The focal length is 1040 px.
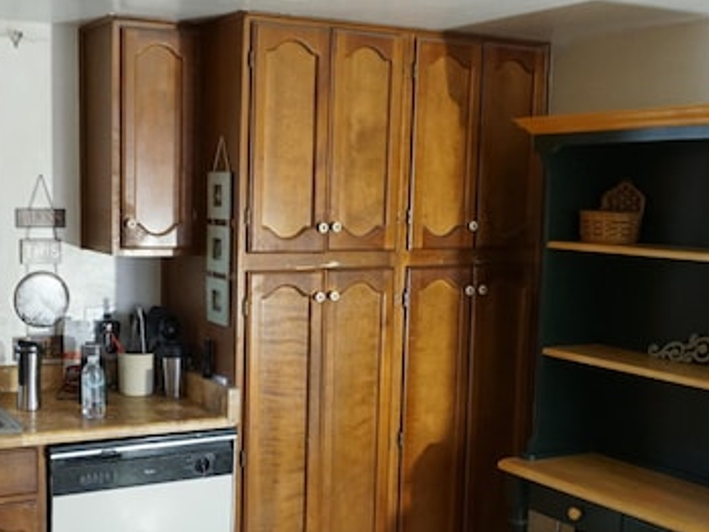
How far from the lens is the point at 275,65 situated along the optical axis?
3.29 meters

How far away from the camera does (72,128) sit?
353cm

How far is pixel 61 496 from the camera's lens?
298 cm

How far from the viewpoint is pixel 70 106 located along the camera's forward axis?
3.52 metres

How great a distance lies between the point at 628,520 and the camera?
9.78 feet

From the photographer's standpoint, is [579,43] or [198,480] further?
[579,43]

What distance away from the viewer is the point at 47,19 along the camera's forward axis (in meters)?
3.38

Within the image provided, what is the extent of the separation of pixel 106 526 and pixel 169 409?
0.43 metres

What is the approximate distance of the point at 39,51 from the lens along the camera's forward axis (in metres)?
3.46

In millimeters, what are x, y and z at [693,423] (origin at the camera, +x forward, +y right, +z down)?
(3281, 1046, 489)

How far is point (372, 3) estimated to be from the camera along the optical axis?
306cm

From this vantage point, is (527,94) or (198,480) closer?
(198,480)

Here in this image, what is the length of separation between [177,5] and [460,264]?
1.34 meters

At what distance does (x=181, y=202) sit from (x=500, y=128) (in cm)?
117

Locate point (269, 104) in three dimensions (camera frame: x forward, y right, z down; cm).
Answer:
(328, -27, -51)

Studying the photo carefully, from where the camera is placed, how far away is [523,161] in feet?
12.6

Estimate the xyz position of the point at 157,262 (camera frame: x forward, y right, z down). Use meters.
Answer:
(3.73, -0.71, -0.01)

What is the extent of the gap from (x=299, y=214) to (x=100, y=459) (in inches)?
39.4

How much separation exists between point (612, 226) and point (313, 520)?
4.46 ft

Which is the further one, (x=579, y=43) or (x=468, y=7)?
(x=579, y=43)

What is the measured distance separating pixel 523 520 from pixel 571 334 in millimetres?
630
